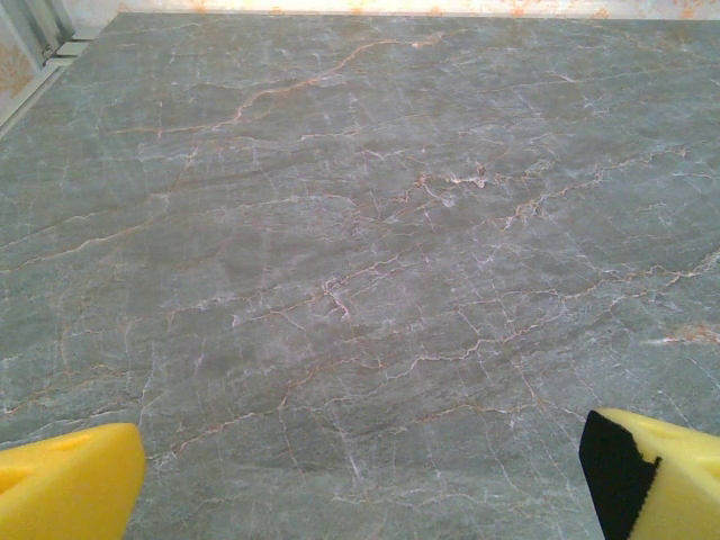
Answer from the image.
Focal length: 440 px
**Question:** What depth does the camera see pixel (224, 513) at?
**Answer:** approx. 5.8 in

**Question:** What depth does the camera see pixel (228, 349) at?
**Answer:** approx. 7.3 in

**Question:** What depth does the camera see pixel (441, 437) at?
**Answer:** approx. 6.3 in

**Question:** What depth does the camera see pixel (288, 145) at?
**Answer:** approx. 10.6 in

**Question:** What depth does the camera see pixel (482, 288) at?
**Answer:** approx. 7.9 in

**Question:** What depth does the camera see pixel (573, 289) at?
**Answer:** approx. 7.9 in

